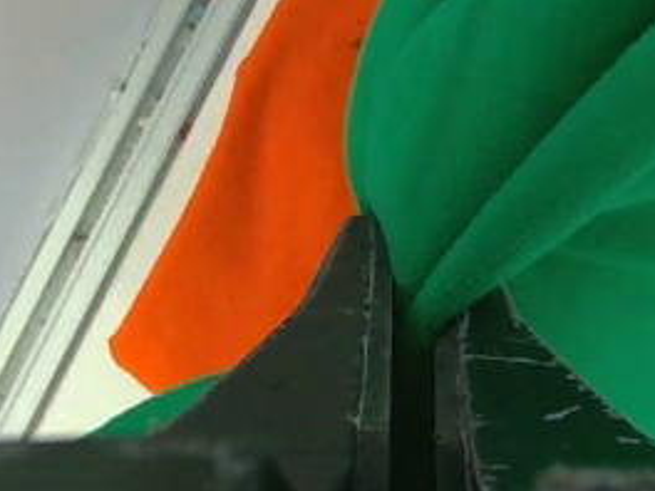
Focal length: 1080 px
pixel 584,303 vs pixel 388,410 nearer: Pixel 388,410
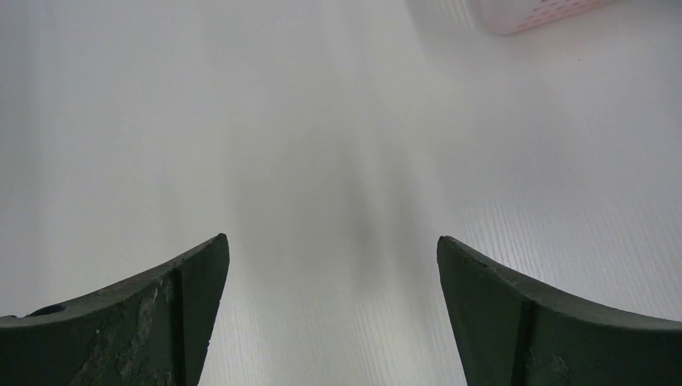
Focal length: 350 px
pixel 323,146 vs pixel 199,309 nearer: Pixel 199,309
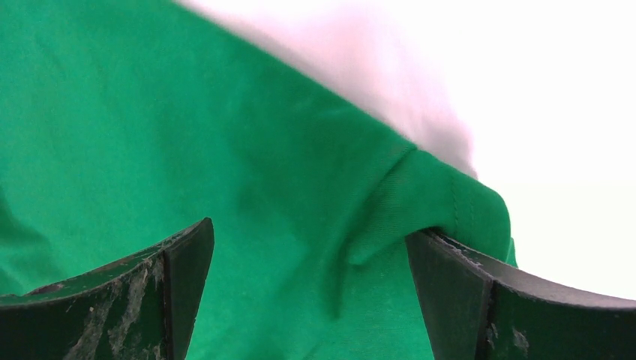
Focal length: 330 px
pixel 431,58 vs pixel 151,189 nearer: Pixel 431,58
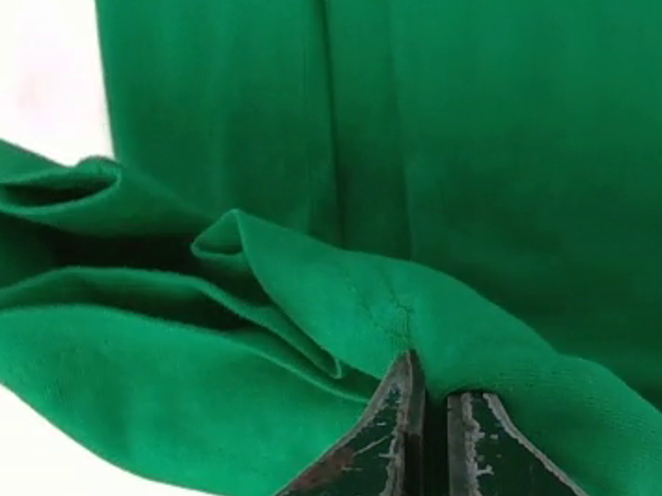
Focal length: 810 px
pixel 560,334 vs pixel 362,196 nearer: Pixel 560,334
